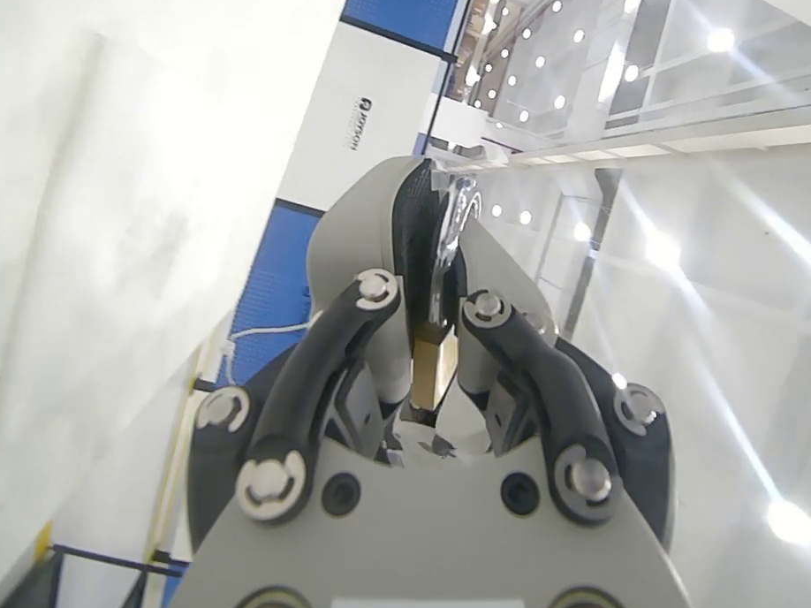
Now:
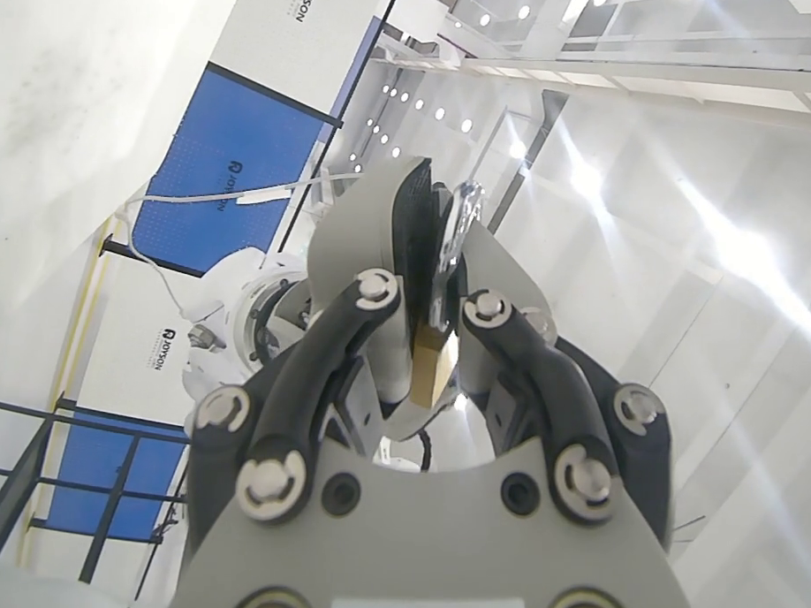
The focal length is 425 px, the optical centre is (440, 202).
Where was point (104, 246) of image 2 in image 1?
[195, 385]
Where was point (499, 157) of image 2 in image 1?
[565, 244]
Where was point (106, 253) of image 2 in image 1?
[197, 391]
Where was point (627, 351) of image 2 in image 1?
[759, 439]
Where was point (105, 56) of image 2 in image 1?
[191, 202]
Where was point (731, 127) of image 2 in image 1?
[805, 168]
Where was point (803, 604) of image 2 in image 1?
out of view
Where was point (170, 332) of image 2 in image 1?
hidden
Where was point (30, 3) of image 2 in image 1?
[134, 169]
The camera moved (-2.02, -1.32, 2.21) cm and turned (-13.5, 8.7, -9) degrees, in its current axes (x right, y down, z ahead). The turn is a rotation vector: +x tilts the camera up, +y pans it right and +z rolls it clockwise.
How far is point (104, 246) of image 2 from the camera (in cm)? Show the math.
Same point in image 1: (195, 385)
Lens distortion: too large to triangulate
Depth ~ 307.3 cm
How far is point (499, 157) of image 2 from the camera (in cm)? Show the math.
Same point in image 1: (565, 244)
Lens distortion: small
Corrected for the turn = (565, 244) rotated by (13.5, -8.7, 9) degrees = (497, 157)
Disparity in x = 497 - 499 = -2 px, too small to triangulate
Depth ~ 606.3 cm
